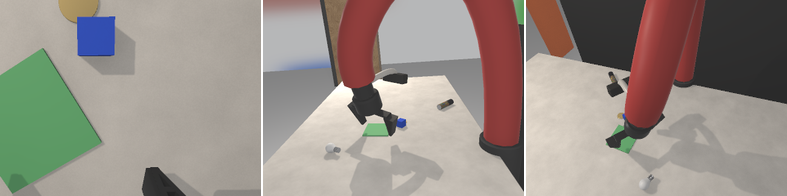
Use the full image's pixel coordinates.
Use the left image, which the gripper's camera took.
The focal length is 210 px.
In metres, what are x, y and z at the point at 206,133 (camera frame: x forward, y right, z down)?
(0.146, 0.045, 0.022)

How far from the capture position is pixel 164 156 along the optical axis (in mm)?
144

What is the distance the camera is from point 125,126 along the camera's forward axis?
13.6cm

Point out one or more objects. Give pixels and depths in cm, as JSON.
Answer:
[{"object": "block", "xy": [96, 36], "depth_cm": 10.4}, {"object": "tile", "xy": [27, 122], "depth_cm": 12.0}, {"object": "coin", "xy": [78, 1], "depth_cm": 11.5}]

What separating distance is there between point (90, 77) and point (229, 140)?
0.096 metres

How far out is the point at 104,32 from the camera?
105 millimetres

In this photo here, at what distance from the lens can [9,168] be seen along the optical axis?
0.123 meters

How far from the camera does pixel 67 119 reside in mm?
125

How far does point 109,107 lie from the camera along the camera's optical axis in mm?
132

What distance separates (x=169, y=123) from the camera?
141 mm

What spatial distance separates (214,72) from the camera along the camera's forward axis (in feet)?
0.458

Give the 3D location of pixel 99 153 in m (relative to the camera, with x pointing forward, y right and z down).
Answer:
(0.136, -0.021, 0.036)
